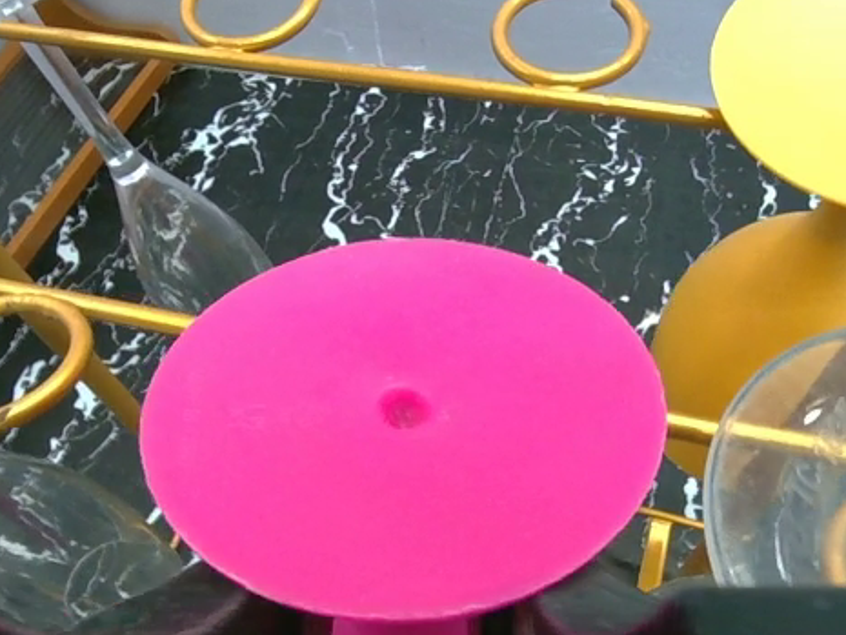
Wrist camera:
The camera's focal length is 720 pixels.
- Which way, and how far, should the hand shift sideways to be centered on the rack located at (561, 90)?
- 3.5 centimetres right.
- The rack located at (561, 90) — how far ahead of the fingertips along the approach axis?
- 6.9 centimetres.
